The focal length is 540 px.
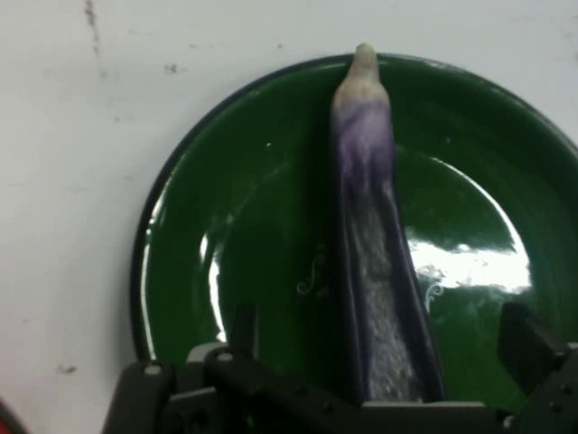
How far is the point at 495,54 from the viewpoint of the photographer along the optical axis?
320 millimetres

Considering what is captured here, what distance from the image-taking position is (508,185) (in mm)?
285

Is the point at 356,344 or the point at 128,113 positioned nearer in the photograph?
the point at 356,344

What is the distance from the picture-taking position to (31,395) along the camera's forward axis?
0.240 meters

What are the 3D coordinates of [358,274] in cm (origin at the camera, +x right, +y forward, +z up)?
(3.0, 23.6, -2.5)

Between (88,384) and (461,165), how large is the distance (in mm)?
212

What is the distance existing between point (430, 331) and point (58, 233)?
18.0 centimetres

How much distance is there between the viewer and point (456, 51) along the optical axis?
318 millimetres

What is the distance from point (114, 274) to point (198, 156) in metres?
0.070

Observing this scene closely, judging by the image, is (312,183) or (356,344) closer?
(356,344)

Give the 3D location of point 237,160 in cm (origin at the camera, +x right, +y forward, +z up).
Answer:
(-2.6, 27.0, 2.8)

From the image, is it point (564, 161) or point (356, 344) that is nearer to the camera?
point (356, 344)

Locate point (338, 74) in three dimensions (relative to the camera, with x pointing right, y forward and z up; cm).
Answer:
(2.5, 27.7, 7.2)

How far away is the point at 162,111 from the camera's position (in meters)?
0.293

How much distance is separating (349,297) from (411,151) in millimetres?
99

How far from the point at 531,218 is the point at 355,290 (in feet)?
0.361

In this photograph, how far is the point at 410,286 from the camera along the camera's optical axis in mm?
235

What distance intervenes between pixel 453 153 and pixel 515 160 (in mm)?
30

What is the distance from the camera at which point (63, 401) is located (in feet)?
0.790

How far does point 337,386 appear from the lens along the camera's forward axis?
9.86 inches

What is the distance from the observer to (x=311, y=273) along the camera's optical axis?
0.874 ft
